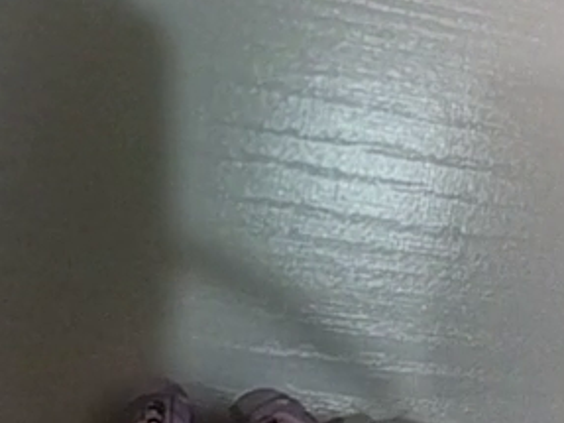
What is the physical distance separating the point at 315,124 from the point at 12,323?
5.5cm

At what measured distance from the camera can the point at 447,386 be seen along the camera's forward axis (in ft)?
0.34

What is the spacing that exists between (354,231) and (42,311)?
0.159 feet

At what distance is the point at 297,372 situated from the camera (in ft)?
0.33

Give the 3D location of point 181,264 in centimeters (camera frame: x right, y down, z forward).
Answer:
(-1.5, 0.8, 9.8)

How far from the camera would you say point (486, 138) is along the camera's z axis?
0.332 feet

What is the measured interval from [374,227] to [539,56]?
3.8cm

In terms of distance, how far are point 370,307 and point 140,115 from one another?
0.04m

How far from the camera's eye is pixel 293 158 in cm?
9.8

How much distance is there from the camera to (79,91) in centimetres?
9.4

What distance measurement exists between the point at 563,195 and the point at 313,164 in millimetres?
42

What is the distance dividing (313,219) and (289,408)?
0.03 m

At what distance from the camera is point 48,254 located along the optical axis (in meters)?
0.10

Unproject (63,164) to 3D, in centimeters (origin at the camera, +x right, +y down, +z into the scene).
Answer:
(-3.2, -0.7, 9.5)

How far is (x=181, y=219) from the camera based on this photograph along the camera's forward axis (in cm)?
9.7

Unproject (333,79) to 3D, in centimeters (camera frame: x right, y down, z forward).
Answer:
(0.8, -1.9, 9.8)

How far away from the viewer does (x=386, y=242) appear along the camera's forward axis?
101mm

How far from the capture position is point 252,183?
9.8 cm
